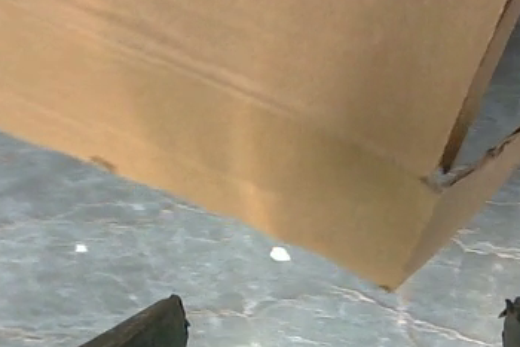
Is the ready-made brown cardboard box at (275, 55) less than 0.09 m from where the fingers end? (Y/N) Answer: Y
